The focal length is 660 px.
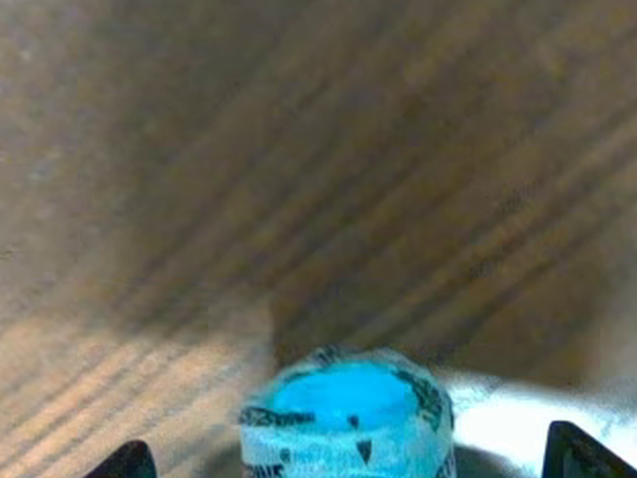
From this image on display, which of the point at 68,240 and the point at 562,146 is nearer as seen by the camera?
the point at 562,146

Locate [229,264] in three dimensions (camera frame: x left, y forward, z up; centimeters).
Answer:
(1.6, 12.3, -0.5)

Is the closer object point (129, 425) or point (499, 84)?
point (499, 84)

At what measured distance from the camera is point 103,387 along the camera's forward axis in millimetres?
132

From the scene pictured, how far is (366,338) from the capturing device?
0.120 meters

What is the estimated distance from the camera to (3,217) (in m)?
0.131

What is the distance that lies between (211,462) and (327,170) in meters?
0.062

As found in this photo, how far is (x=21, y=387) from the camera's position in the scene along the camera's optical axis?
136 millimetres

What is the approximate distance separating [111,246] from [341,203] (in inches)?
1.79

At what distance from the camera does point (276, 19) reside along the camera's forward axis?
114mm

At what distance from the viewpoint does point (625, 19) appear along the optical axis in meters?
0.103

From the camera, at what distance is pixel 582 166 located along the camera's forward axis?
4.25 inches

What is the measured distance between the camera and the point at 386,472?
0.089m

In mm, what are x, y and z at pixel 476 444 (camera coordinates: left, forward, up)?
(-29, 118, -37)

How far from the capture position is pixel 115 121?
0.403ft

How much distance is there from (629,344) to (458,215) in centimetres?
3.6

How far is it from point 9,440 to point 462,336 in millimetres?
96

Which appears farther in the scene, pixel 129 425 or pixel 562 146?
pixel 129 425

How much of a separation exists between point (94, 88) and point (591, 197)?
90 mm

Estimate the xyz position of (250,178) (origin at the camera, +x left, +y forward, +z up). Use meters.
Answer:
(0.012, 0.120, 0.011)
